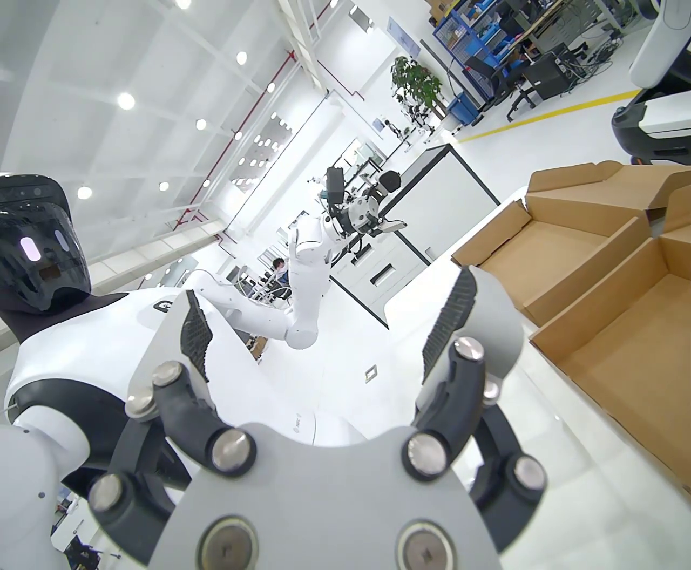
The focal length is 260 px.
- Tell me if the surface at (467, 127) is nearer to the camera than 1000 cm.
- yes
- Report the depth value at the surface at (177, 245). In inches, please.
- 220.3 in
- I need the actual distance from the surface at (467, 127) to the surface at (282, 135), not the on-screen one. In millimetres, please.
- 3697 mm
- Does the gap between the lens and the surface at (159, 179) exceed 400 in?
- no
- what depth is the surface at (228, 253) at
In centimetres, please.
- 601.0 cm
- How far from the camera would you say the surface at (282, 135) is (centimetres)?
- 556.5 cm
